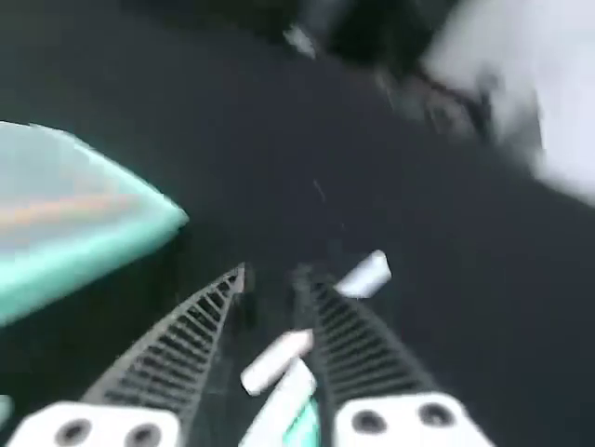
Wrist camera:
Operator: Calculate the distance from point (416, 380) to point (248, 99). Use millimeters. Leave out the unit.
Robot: 348
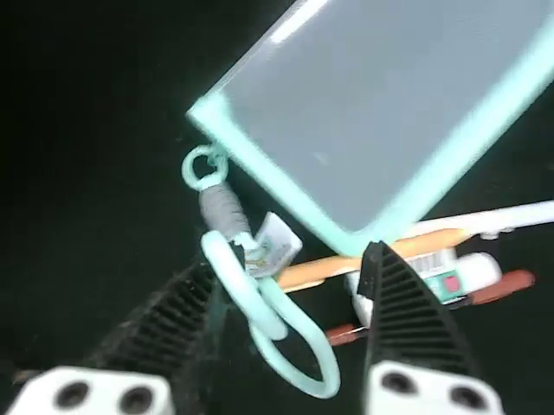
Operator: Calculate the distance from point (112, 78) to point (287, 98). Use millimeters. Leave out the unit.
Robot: 88
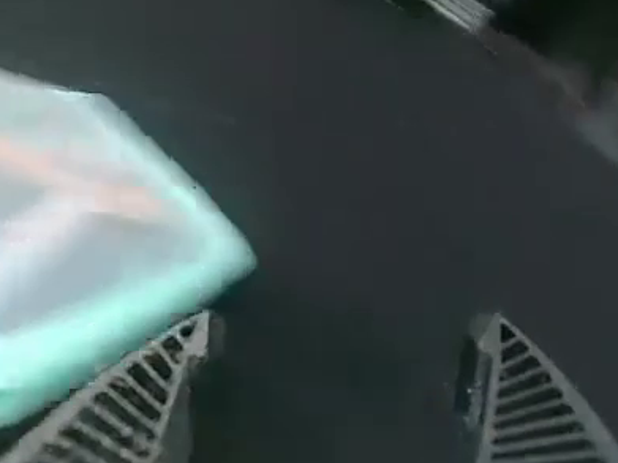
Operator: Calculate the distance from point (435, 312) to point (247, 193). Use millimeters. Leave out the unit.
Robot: 106
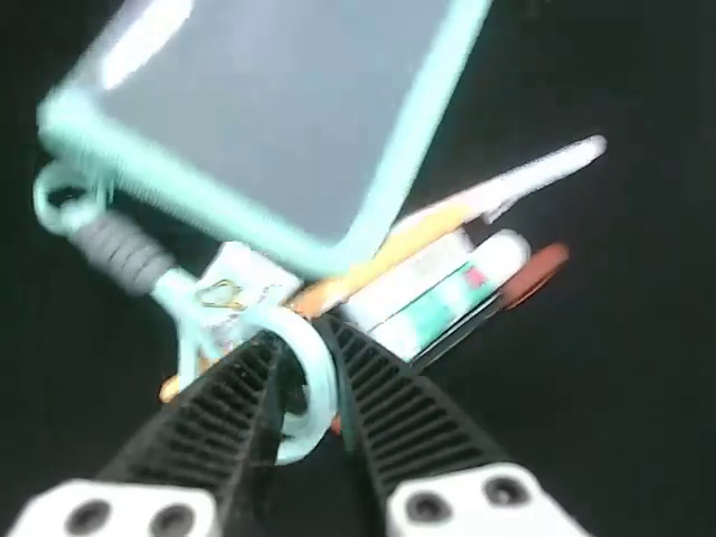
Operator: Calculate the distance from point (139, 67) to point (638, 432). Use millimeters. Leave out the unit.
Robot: 273
